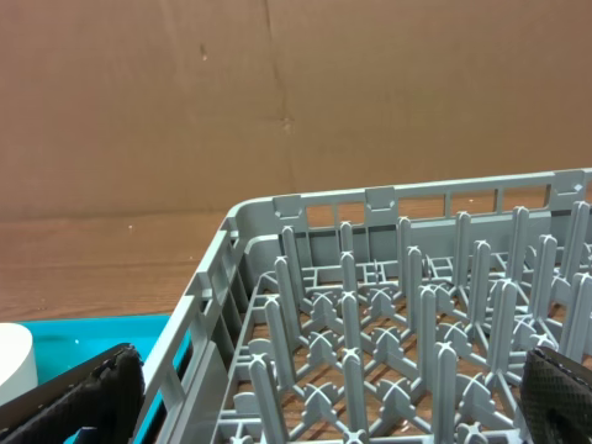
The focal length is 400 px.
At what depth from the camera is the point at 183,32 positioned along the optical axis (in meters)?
0.565

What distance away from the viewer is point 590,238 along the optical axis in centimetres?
38.3

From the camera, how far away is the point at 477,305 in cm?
32.2

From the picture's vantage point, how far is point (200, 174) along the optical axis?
65.8 cm

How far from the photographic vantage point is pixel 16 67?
0.634 meters

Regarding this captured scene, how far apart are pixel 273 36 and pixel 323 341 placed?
0.418 metres

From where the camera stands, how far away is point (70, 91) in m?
0.636

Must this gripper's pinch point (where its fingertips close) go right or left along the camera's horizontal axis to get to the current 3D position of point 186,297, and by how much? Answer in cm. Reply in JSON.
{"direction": "left", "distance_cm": 8.2}

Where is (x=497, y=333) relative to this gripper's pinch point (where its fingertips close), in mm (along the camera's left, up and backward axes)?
(-132, -43, -172)

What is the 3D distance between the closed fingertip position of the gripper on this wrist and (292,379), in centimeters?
22.4

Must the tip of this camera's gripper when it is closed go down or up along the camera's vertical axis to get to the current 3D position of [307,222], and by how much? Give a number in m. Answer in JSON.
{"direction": "up", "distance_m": 0.034}

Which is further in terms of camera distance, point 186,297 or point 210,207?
point 210,207

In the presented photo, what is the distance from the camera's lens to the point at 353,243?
42.7 cm

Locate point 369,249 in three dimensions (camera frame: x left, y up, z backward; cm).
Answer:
(-8.0, -3.0, -42.8)

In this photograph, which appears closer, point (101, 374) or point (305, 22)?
point (101, 374)

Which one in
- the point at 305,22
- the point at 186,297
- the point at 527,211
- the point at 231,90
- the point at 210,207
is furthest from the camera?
the point at 210,207

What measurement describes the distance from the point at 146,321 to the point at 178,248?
0.595 ft

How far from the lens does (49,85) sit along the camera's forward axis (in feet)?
2.090

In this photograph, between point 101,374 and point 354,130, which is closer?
point 101,374

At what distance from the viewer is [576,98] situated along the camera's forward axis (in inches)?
19.82

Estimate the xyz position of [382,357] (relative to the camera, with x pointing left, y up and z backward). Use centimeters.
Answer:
(-7.0, -10.9, -31.7)

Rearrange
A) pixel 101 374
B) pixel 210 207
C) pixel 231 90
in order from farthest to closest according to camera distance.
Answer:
1. pixel 210 207
2. pixel 231 90
3. pixel 101 374

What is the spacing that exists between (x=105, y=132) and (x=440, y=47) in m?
0.519

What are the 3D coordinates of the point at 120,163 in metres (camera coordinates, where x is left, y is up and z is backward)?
(0.284, 0.095, -0.676)

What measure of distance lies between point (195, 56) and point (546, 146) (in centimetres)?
51.4

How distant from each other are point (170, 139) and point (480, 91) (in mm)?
463

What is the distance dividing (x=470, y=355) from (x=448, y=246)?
0.137 metres
